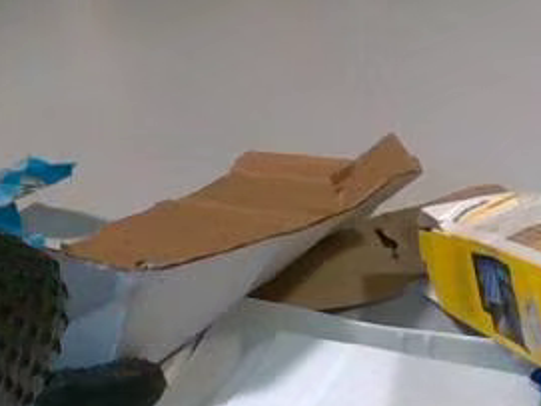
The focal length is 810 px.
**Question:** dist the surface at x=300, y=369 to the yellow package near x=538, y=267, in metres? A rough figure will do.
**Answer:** 0.09

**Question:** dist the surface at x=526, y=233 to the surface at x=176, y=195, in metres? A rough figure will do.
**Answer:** 0.24

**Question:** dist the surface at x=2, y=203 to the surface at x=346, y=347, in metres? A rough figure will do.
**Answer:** 0.23

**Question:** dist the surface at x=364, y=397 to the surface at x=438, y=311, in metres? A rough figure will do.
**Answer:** 0.08

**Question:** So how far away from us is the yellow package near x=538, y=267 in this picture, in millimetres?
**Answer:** 206

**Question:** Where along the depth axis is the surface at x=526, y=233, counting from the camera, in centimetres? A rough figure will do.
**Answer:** 23

